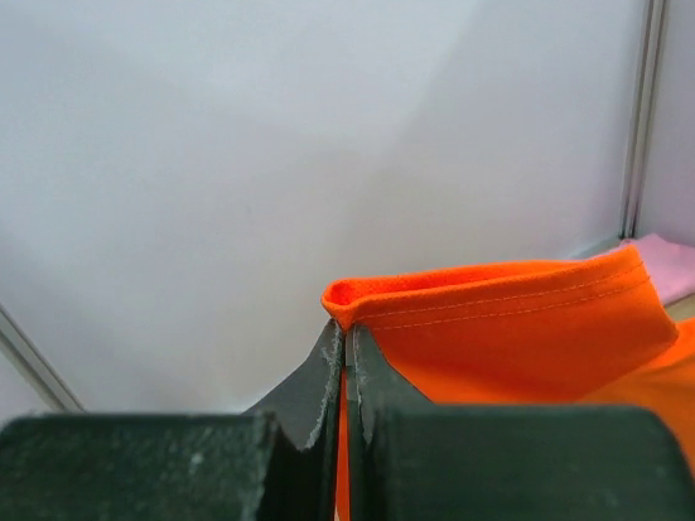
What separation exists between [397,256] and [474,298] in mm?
791

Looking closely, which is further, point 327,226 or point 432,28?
point 327,226

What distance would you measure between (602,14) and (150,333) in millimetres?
955

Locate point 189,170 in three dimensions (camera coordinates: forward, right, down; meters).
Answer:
(0.722, -0.228, -0.129)

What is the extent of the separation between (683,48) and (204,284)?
942 mm

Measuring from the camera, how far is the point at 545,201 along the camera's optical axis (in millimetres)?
1021

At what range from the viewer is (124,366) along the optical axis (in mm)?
834

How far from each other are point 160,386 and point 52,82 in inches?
20.38

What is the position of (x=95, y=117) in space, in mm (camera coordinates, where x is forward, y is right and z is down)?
(646, -326, -184)

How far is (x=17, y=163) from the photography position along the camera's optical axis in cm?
63.5

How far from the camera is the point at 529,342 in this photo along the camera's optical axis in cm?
16.6

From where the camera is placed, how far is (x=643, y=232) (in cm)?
111.0

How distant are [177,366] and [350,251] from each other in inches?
14.38

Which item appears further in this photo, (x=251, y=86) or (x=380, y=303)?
(x=251, y=86)

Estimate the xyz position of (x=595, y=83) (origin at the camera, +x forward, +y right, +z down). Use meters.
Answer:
(0.929, 0.473, -0.336)

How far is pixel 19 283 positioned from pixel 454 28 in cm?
75.2

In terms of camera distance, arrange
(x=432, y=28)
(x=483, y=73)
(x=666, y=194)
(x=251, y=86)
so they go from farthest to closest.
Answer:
(x=666, y=194)
(x=483, y=73)
(x=432, y=28)
(x=251, y=86)

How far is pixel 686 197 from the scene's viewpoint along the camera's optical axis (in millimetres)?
977

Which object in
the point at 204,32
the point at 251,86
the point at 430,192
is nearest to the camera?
the point at 204,32

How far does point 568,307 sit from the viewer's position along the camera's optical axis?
0.160 meters

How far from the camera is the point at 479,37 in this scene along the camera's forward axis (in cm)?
79.8

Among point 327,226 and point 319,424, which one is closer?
point 319,424

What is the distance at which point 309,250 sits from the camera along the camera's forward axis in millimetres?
860
